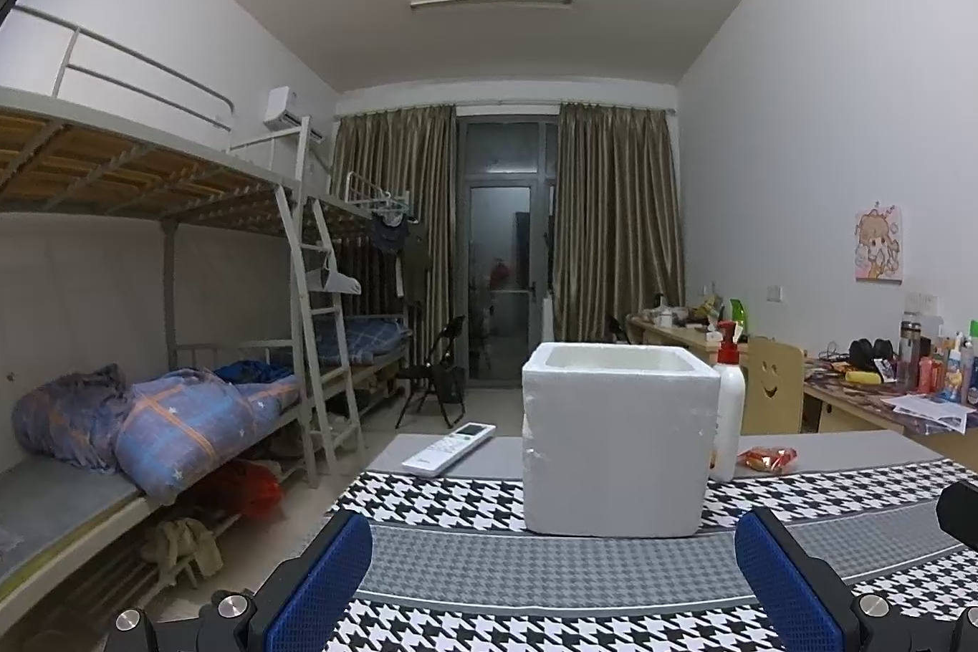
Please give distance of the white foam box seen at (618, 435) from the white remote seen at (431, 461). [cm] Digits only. 26
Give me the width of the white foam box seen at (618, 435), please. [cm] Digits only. 17
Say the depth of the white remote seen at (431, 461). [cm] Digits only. 53
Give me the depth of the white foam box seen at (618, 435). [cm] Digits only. 37
